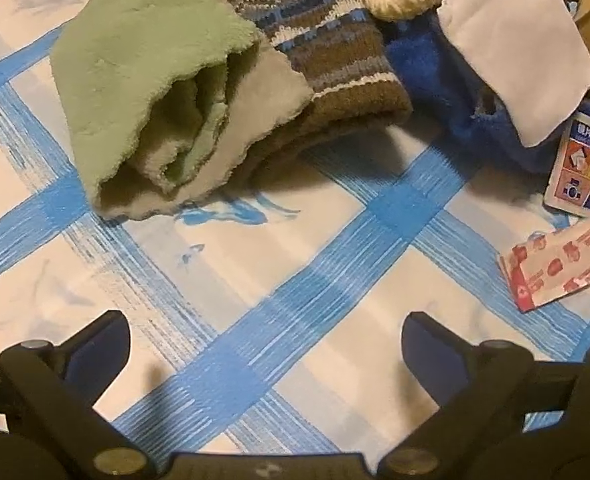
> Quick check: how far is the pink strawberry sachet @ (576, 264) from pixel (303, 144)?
13.9 cm
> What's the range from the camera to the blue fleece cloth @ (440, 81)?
21.2 cm
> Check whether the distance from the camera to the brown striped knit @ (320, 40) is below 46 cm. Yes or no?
yes
